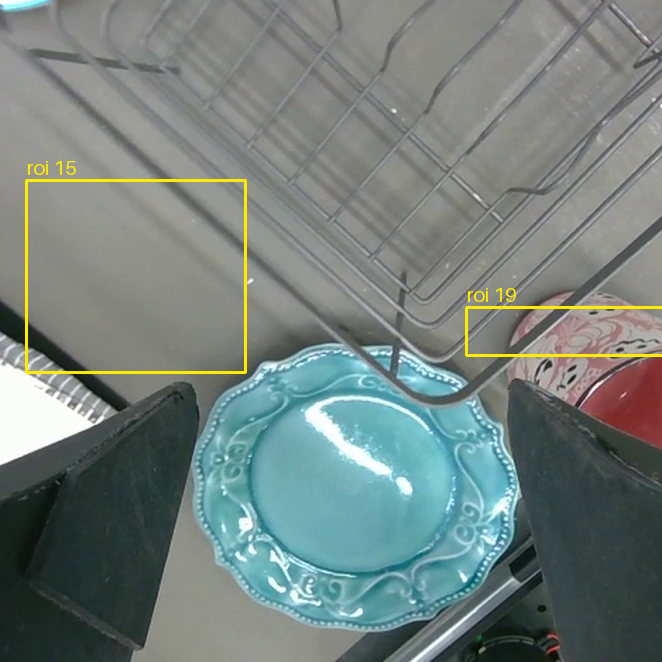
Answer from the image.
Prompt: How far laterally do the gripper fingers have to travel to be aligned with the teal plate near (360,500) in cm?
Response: Close to 0.8 cm to the right.

